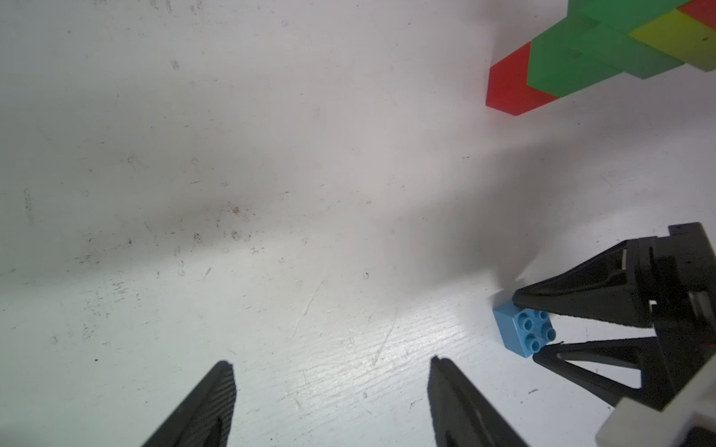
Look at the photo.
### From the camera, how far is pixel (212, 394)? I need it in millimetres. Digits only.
78

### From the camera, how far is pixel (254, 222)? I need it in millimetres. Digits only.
188

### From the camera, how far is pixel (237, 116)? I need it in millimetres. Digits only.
184

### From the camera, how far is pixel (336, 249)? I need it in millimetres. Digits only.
206

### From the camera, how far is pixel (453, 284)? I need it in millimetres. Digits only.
236

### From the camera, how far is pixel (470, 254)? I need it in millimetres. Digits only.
241

